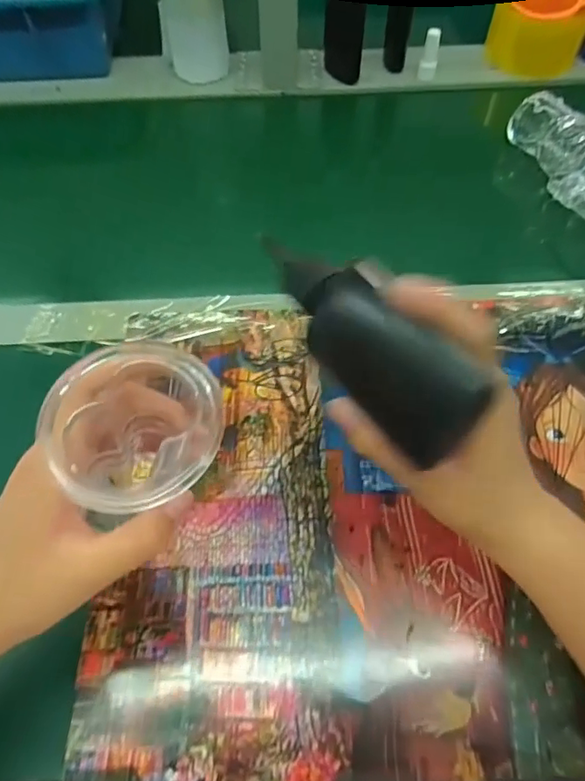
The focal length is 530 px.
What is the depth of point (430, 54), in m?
0.594
